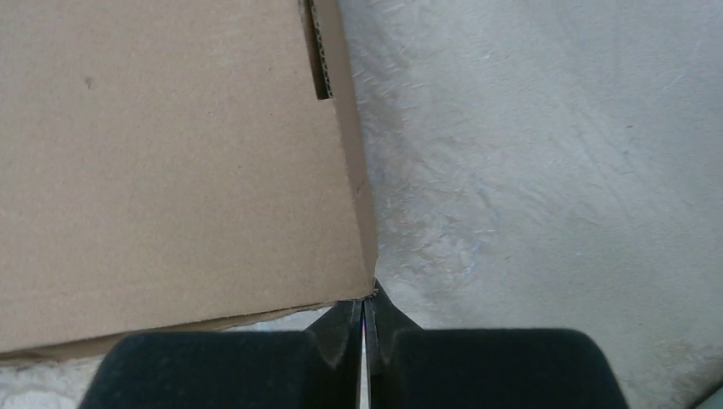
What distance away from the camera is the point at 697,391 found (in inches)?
7.42

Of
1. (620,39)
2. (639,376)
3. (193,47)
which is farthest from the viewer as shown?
(639,376)

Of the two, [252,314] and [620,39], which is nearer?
[252,314]

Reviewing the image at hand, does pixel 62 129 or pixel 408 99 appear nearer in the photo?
pixel 62 129

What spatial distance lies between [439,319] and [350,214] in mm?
101

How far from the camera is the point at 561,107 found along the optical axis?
16.4 cm

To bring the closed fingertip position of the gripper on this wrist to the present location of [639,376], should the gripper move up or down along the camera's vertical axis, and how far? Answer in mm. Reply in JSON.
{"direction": "down", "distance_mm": 60}

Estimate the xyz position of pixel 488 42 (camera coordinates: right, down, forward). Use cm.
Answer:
(5.2, -7.3, 16.0)

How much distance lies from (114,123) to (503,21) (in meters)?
0.153

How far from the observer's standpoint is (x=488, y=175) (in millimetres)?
171

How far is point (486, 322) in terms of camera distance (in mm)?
186

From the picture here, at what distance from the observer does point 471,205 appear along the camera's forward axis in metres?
0.174

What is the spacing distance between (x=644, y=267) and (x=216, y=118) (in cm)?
19.9

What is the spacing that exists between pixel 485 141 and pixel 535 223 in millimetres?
46

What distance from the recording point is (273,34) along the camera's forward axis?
0.103 m

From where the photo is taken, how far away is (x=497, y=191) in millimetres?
173

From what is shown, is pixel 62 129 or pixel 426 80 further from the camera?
pixel 426 80

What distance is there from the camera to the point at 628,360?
187 millimetres

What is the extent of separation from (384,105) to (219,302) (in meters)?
0.106

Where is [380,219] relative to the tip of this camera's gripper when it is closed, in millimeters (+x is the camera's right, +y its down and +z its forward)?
(8, -21, 29)

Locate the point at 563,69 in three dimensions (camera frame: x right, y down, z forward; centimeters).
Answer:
(8.5, -6.1, 16.1)

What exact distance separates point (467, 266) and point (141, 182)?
0.461 feet

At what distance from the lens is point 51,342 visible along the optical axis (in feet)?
0.404

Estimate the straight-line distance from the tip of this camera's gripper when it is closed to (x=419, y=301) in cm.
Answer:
5.0

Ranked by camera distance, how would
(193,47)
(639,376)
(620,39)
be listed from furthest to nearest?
(639,376) → (620,39) → (193,47)

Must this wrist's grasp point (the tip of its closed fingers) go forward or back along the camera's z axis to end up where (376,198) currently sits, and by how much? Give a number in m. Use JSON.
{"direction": "forward", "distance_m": 0.028}

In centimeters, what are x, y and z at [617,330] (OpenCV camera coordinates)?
(12.5, 6.1, 18.4)
